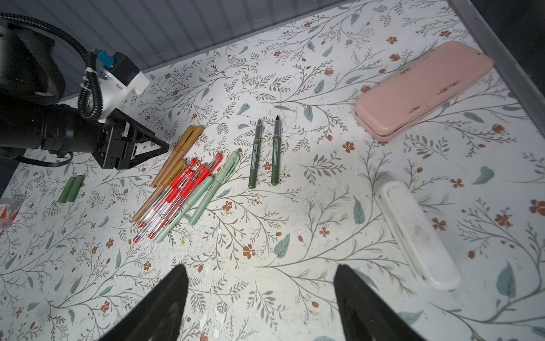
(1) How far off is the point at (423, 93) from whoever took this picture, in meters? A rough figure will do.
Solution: The z-distance from the camera to the point at (423, 93) is 0.25 meters.
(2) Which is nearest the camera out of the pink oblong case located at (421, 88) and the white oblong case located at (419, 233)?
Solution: In the depth comparison of the pink oblong case located at (421, 88) and the white oblong case located at (419, 233), the closer one is the white oblong case.
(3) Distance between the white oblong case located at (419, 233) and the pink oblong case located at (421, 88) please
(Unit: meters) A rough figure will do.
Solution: The pink oblong case located at (421, 88) lies at a distance from the white oblong case located at (419, 233) of about 0.18 meters.
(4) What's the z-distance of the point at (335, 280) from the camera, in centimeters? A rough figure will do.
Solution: The point at (335, 280) lies at roughly 10 centimeters from the camera.
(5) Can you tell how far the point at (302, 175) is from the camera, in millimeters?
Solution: The z-distance from the camera to the point at (302, 175) is 296 millimeters.
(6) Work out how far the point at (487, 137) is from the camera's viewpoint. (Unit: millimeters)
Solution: From the viewpoint of this photo, the point at (487, 137) is 240 millimeters away.
